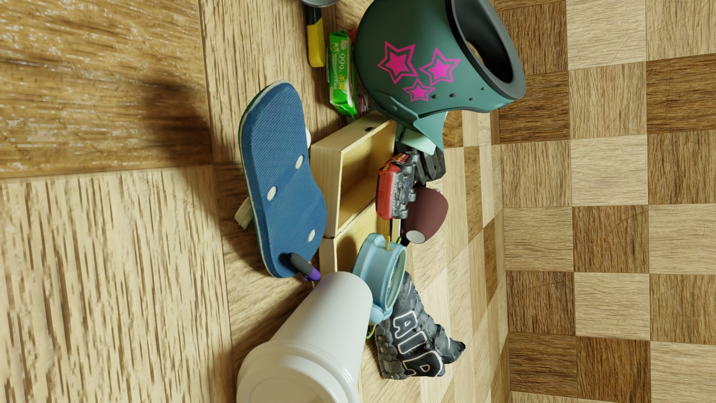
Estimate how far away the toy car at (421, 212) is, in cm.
110.7
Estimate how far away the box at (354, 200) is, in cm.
79.1
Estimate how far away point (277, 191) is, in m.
0.525
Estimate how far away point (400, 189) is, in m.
0.775
